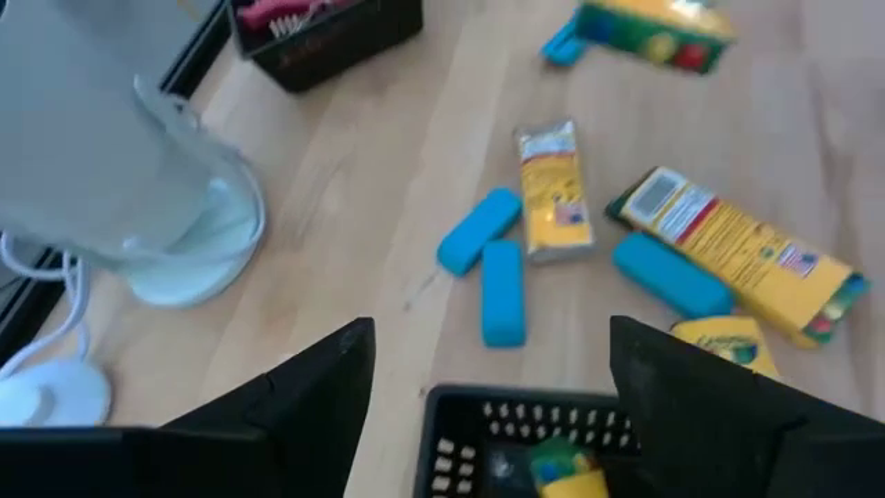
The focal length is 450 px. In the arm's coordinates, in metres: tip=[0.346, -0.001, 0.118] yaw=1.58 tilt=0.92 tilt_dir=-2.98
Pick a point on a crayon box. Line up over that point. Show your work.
Crayon box: at (560, 468)
Going straight down, the gripper lands at: (514, 408)
Gap right in the image ≈ 0.016 m
Gap up in the image ≈ -0.019 m
Image right, in the arm's axes = (cos(yaw), sin(yaw)) = (cos(1.58), sin(1.58)) = (-0.009, 1.000)
Image up, in the arm's axes = (-sin(yaw), cos(yaw)) = (-1.000, -0.009)
Move = gap right * image right + gap up * image up = 0.016 * (-0.009, 1.000) + (-0.019) * (-1.000, -0.009) = (0.019, 0.016) m
New position = tip + move = (0.346, -0.001) + (0.019, 0.016) = (0.365, 0.015) m
Length of the move = sqrt(0.019^2 + 0.016^2) = 0.025 m
Lined up before the move (within 0.02 m)? 0.025 >= 0.02, so no
